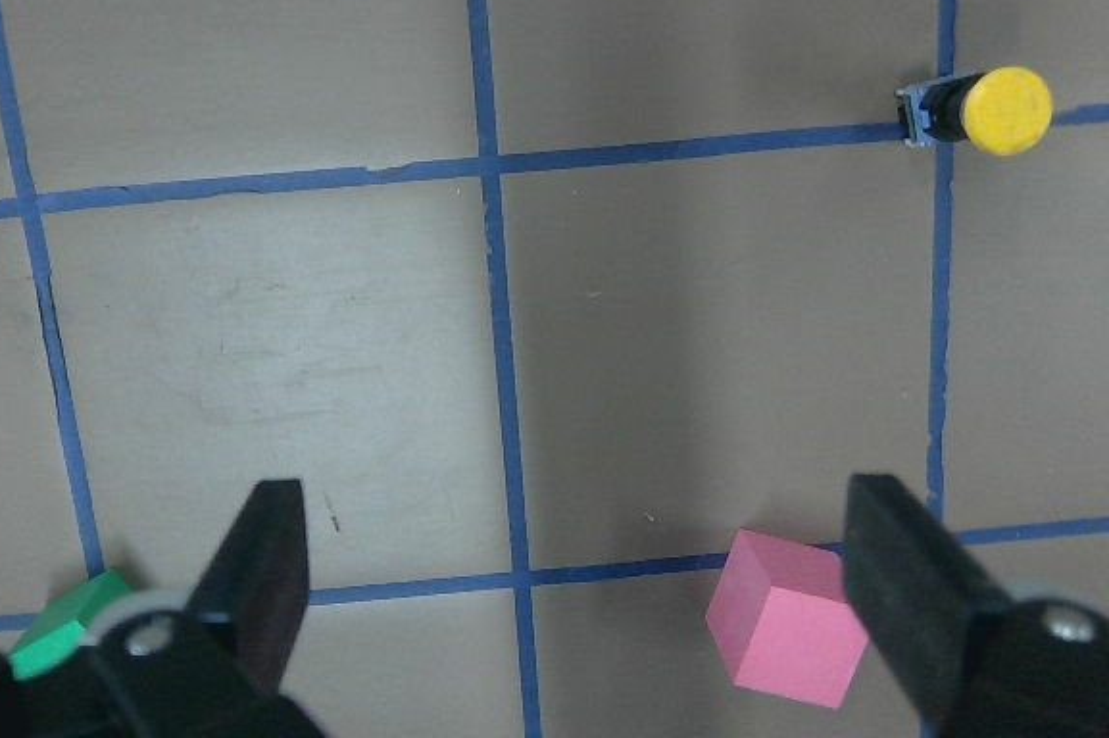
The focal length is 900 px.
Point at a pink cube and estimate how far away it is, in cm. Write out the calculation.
Position in the image: (783, 621)
Edge pixels: (771, 693), (807, 546)
Size in pixels = √((807 − 771)² + (693 − 546)²) = 151 px
Physical size ≈ 8.2 cm
Depth = focal length × physical size / size in pixels = 900 × 8.2 / 151 = 48.9 cm
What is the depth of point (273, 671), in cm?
12.2
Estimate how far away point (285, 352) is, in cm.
48.7
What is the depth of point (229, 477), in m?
0.500
